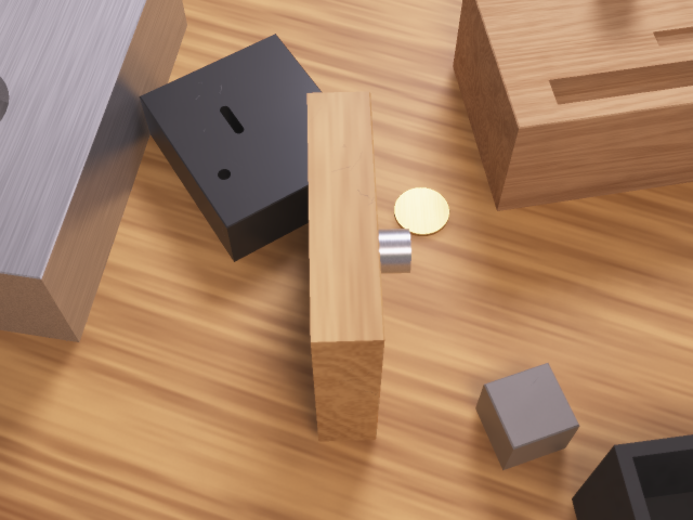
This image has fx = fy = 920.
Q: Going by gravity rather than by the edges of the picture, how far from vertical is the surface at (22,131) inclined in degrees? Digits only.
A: 90
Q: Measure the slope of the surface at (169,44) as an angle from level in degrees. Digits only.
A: 90
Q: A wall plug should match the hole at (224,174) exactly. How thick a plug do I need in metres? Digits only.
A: 0.006
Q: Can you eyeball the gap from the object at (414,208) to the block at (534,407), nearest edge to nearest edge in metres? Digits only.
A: 0.082
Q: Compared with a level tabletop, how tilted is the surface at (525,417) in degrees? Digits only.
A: 0
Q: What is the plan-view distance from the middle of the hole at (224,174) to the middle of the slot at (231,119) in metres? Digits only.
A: 0.029
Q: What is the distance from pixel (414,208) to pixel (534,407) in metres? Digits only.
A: 0.114
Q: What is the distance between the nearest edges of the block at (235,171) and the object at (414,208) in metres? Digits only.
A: 0.014
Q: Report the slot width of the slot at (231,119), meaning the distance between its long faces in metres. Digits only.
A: 0.005
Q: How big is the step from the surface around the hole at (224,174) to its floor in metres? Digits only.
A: 0.007
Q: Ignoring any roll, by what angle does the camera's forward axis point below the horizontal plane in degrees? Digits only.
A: 60
